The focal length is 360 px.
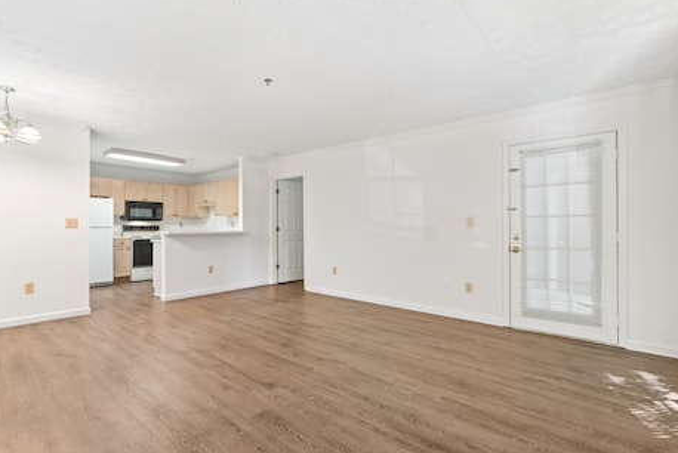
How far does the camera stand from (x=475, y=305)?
14.4 feet

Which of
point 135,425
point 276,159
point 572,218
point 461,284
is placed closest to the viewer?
point 135,425

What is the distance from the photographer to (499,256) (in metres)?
4.21

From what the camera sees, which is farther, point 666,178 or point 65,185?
point 65,185

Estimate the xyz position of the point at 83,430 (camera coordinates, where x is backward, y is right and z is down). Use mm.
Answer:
(-2053, -1481, 1173)

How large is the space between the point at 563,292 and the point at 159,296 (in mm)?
5624

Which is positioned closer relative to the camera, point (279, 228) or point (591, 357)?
point (591, 357)

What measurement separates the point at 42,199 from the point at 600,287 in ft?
20.6

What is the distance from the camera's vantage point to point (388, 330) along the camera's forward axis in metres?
4.03

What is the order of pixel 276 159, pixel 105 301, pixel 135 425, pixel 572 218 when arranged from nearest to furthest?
pixel 135 425 → pixel 572 218 → pixel 105 301 → pixel 276 159

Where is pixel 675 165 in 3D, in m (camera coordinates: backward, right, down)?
(-3.24, 2.94, -0.55)

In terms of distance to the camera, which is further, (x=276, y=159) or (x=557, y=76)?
(x=276, y=159)

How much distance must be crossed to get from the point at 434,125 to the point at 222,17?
318cm

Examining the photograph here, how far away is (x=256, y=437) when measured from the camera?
6.59ft

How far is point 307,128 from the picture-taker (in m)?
4.68

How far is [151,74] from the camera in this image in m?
2.87

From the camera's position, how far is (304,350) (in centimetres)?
339

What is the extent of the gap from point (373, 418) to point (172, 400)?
1.34 metres

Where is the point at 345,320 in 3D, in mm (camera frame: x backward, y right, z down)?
(-4450, 68, 1148)

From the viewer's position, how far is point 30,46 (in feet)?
7.70

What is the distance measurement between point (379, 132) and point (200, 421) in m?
4.00

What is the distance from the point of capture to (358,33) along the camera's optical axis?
231 centimetres

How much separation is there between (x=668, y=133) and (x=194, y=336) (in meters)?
4.89
